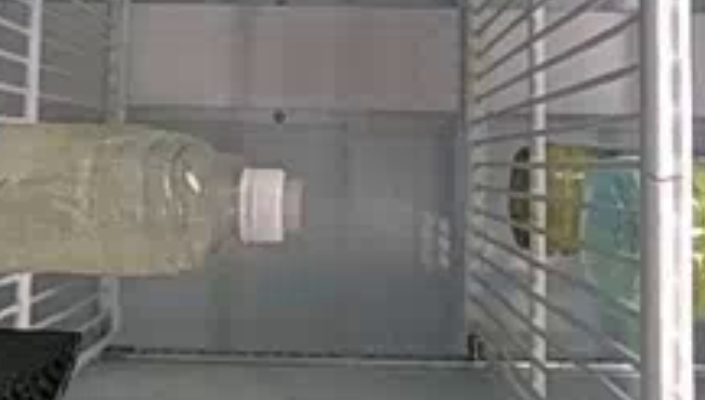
Input: Quick one: depth of point [365, 14]?
Output: 21.7 inches
Input: Which has more distance from the camera: point [644, 167] or point [82, 265]?
Output: point [82, 265]
Input: So how far away from us is point [462, 37] in this picture?
Output: 21.7 inches
